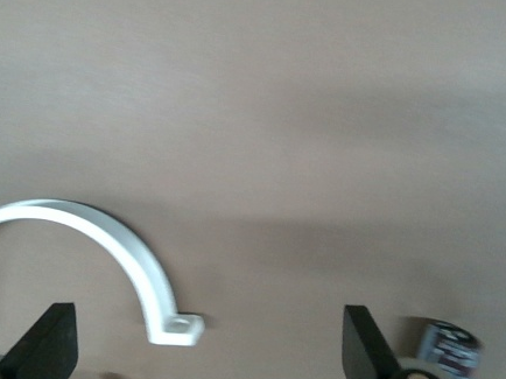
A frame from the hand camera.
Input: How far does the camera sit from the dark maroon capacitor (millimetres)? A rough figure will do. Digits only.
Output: 261
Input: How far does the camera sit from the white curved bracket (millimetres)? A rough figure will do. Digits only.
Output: 278
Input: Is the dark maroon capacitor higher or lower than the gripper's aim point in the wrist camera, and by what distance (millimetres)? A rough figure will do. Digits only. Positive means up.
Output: -55
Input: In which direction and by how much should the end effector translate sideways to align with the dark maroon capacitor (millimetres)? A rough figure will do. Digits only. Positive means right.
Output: 132
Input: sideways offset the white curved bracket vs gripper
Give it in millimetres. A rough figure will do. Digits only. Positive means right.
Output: -33
